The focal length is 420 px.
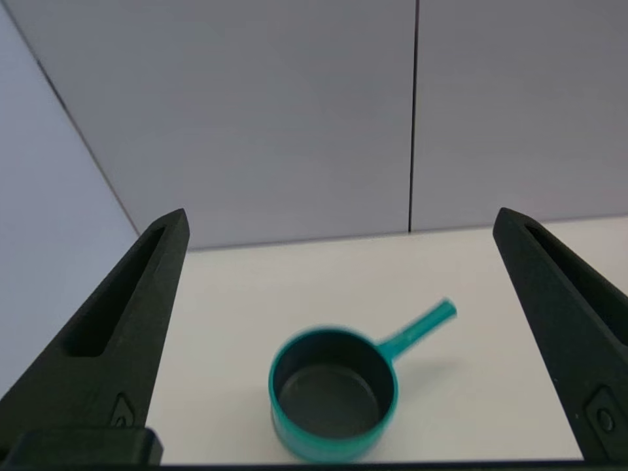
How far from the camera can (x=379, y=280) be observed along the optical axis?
580 mm

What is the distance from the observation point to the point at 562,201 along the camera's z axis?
0.598 meters

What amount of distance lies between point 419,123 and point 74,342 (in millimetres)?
501

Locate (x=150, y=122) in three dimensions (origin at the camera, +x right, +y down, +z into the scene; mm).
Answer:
(-208, -143, 527)

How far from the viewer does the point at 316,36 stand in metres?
0.449

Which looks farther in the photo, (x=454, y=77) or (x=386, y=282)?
(x=386, y=282)

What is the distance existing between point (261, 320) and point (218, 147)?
9.28 inches

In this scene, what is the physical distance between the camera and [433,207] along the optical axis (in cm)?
61.2

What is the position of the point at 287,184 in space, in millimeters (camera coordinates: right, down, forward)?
(-37, -72, 592)

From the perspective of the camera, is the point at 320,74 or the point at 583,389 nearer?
the point at 583,389

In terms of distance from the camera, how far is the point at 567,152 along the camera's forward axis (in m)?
0.542

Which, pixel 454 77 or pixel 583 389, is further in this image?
pixel 454 77

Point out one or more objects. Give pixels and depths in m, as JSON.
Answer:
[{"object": "saucepan", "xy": [335, 393], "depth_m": 0.425}]

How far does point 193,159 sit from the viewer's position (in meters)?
0.564

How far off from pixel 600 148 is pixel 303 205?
1.290ft

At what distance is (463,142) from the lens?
1.765ft

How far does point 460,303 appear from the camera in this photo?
21.11 inches

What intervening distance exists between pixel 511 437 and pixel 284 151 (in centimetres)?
41.0
